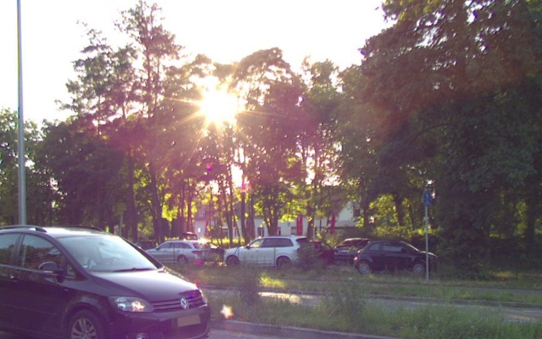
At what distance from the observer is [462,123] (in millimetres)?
20500

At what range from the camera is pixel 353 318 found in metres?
8.52

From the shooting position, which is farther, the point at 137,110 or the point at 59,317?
the point at 137,110

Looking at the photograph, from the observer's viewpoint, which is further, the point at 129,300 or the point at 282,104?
the point at 282,104

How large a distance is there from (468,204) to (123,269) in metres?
19.8

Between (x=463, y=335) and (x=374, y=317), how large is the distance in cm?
131

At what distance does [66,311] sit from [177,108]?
4010 cm

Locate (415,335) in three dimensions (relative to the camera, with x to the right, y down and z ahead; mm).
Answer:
(1777, 2020, 7763)

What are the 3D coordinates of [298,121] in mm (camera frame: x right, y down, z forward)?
(1821, -3348, 45356)

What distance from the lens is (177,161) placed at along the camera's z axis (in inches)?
1806

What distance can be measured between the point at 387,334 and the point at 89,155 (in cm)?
5262

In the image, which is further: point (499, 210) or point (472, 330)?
point (499, 210)

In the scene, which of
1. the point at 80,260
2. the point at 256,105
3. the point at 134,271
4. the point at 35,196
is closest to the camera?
the point at 134,271

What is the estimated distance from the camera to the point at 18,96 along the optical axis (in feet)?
45.3

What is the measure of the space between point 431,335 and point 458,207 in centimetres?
1797

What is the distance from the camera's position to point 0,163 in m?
65.3

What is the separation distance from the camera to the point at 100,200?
5819 centimetres

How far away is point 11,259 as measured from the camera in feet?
24.9

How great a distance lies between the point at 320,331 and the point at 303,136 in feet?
147

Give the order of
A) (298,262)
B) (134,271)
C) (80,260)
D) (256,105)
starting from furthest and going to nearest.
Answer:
(256,105), (298,262), (80,260), (134,271)

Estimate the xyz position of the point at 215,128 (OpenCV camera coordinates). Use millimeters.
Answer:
(-4308, -2965, 46458)

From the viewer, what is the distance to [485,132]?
20249 mm

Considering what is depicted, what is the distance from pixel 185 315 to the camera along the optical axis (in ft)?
22.9
